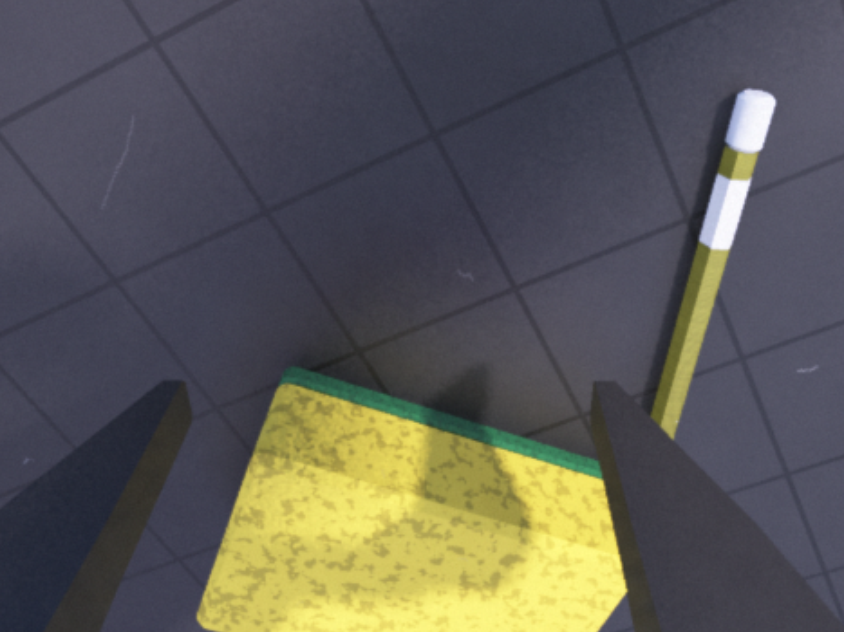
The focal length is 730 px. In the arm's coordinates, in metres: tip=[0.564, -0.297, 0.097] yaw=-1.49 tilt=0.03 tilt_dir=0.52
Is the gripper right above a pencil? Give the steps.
Pencil: pixel (712, 251)
Spot straight below the gripper: (405, 299)
Offset right in the image ≈ 0.072 m
Offset up in the image ≈ 0.018 m
Image right, in the arm's axes = (cos(yaw), sin(yaw)) = (cos(-1.49), sin(-1.49)) = (0.081, -0.997)
Image up, in the arm's axes = (-sin(yaw), cos(yaw)) = (0.997, 0.081)
Move = offset right × image right + offset up × image up = 0.072 × (0.081, -0.997) + 0.018 × (0.997, 0.081) = (0.024, -0.070) m
Goal = tip + move = (0.564, -0.297) + (0.024, -0.070) = (0.588, -0.367) m
Length of the move = √(0.024² + (-0.070)²) = 0.074 m
Lined up (within 0.02 m)? 0.074 ≥ 0.02, so no
